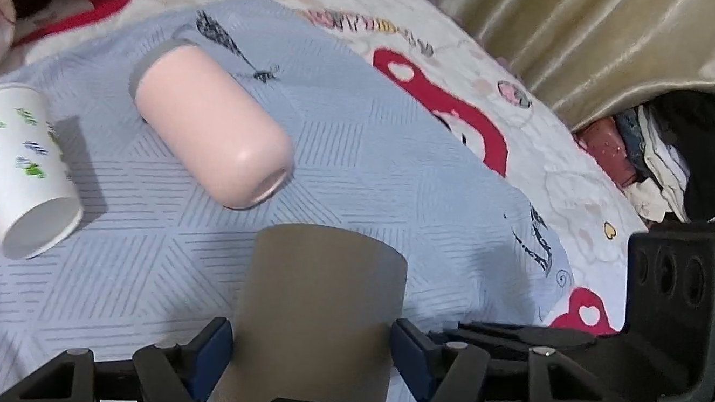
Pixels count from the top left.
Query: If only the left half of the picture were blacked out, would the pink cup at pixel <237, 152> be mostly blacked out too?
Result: Yes
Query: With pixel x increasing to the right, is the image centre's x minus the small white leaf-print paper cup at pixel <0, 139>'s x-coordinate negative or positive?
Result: Positive
